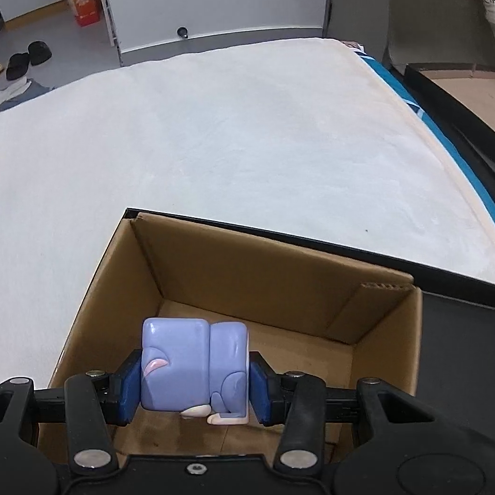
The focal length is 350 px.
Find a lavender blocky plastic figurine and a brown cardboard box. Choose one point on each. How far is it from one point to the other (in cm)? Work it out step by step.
Lavender blocky plastic figurine: pixel (195, 365), depth ~ 12.3 cm
Brown cardboard box: pixel (342, 320), depth ~ 19.8 cm
Difference in the image plane ~ 8.8 cm
Depth difference = 19.8 - 12.3 = 7.5 cm
Straight-line distance = sqrt(difference in the image plane**2 + depth difference**2) = sqrt(8.8**2 + 7.5**2) = 11.6 cm
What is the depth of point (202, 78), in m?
0.408
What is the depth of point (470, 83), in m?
0.433
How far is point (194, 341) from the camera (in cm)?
12.6
